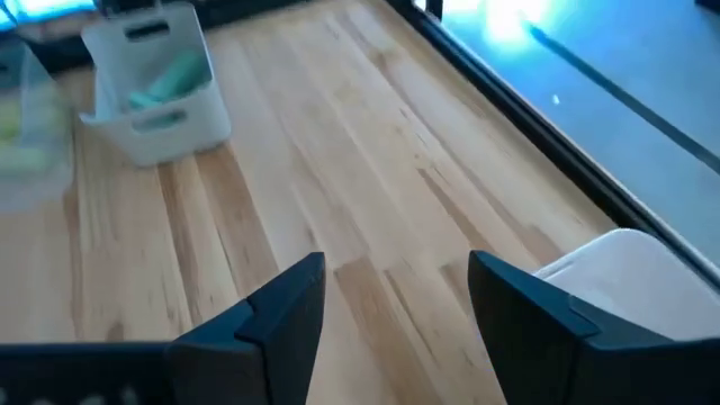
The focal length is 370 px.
> The point at (662, 23) is how far from the point at (555, 227), in cm?
roughly 241.2 centimetres
> The point at (54, 250) is how far from the point at (19, 239), in cm?
roughly 4.7 centimetres
> The point at (626, 308) is how far from the point at (456, 377), in cm?
roughly 16.0 centimetres
> Is the gap between the camera and the point at (456, 377) smaller than 16 centimetres? Answer yes or no.
no
> Quick one: depth of the point at (662, 23), in cm?
roughly 200.7 centimetres
> What's the depth to the point at (626, 308), in cm?
roughly 31.2 centimetres
